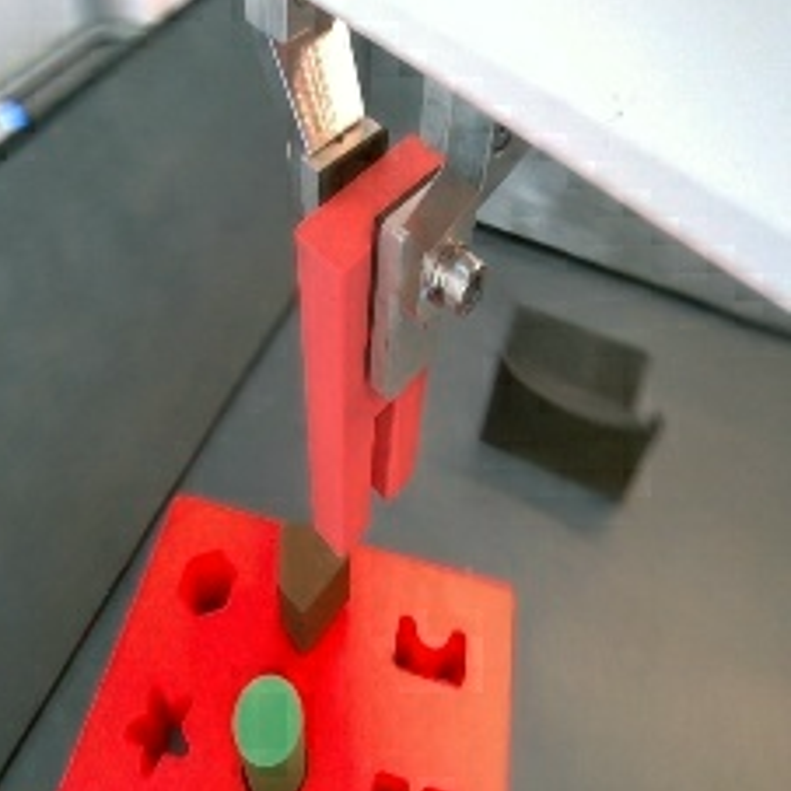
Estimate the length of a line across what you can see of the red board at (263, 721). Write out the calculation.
True span ≈ 22.9 cm
Edge pixels: (105, 678), (507, 789)
Apparent span = sqrt((507 - 105)^2 + (789 - 678)^2) = 417 px
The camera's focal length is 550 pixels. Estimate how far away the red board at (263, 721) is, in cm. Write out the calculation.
Depth = focal length * true span / apparent span = 550 * 22.9 / 417 = 30.2 cm
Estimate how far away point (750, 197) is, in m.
0.062
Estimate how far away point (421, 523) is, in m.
0.430
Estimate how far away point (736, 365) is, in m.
0.515
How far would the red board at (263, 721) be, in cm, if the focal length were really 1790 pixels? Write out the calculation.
Depth = focal length * true span / apparent span = 1790 * 22.9 / 417 = 98.3 cm
